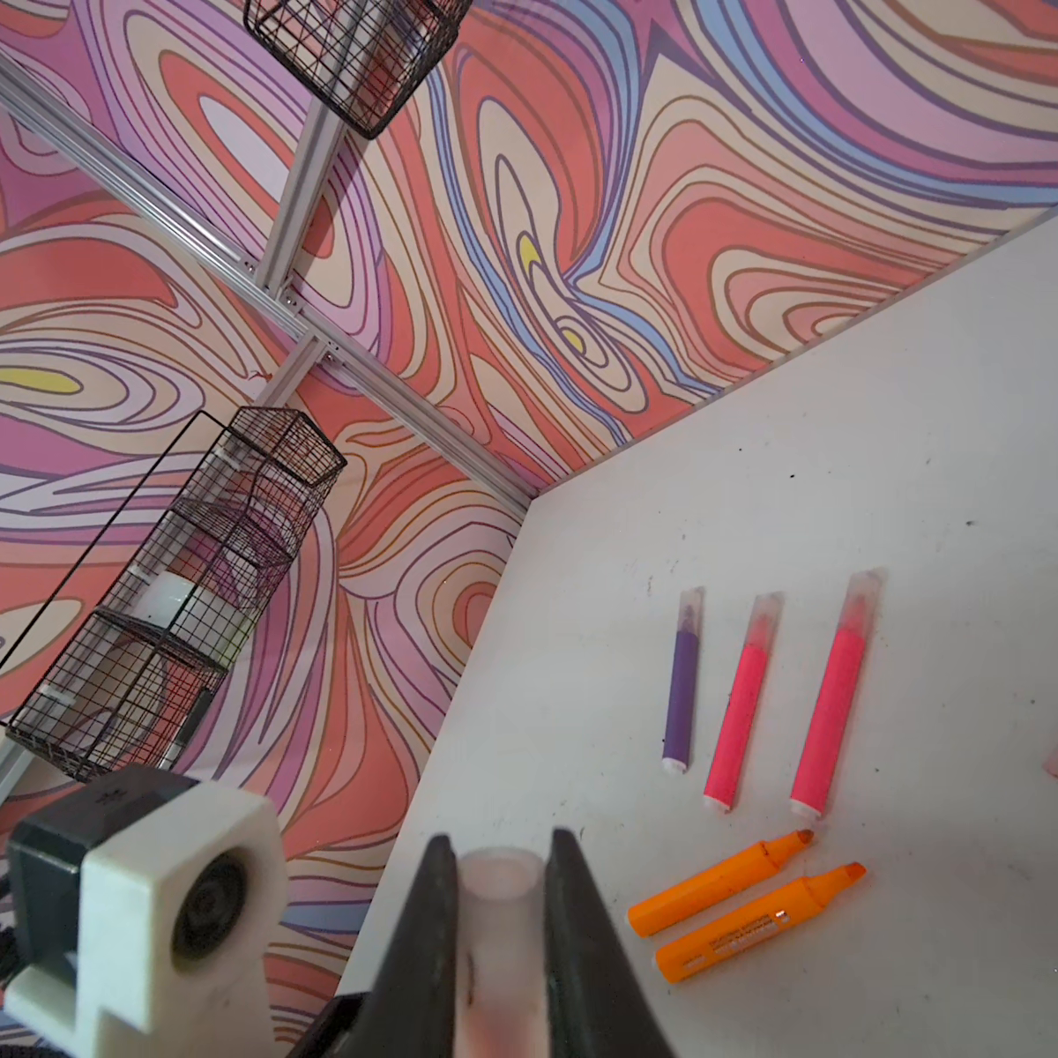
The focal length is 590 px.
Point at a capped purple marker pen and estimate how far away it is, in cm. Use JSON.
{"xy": [683, 698], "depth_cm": 41.1}
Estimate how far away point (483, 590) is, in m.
0.87
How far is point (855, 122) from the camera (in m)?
0.43
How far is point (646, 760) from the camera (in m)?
0.42
